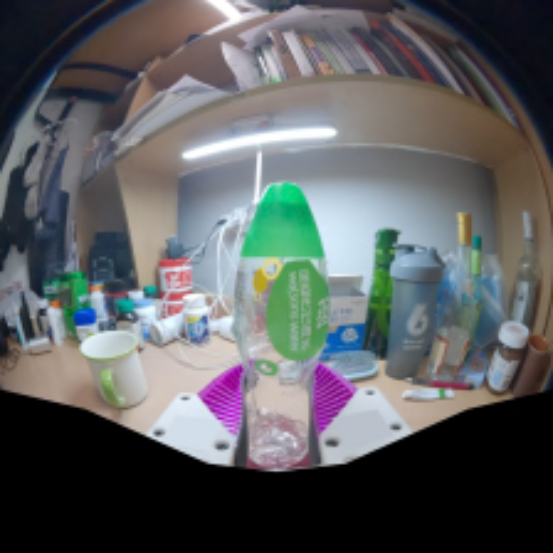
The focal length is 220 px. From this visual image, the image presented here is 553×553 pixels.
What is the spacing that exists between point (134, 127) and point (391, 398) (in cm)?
62.4

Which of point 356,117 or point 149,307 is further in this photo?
point 149,307

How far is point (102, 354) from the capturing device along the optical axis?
0.234 metres

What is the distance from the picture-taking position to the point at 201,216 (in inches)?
28.70

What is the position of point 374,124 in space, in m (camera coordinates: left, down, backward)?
(-0.180, -0.280, -0.295)

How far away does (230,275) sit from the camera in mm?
695

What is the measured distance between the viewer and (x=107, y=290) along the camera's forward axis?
444 millimetres

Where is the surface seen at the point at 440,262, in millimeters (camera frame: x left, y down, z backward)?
(-246, -19, -253)

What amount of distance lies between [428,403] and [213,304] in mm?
469

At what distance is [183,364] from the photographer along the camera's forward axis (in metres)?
0.355

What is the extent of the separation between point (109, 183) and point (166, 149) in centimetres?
36.1

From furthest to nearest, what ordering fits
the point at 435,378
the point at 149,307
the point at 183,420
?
the point at 149,307 → the point at 435,378 → the point at 183,420

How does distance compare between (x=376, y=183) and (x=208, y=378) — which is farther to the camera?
(x=376, y=183)

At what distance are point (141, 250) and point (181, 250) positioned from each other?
0.393 feet

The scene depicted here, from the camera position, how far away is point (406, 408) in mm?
215

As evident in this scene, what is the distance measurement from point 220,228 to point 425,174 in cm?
62.2

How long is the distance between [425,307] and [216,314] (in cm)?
47.6

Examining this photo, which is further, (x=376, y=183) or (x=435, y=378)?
(x=376, y=183)

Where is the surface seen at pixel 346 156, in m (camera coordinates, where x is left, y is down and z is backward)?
(-0.204, -0.345, -0.536)

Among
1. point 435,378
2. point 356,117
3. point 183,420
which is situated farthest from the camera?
point 356,117

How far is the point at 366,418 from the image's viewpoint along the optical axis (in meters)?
0.070

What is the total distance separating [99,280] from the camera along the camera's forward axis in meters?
0.528

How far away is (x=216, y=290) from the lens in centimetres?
73.8
